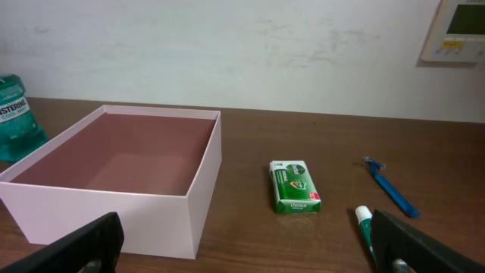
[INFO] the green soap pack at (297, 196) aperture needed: 0.055 m
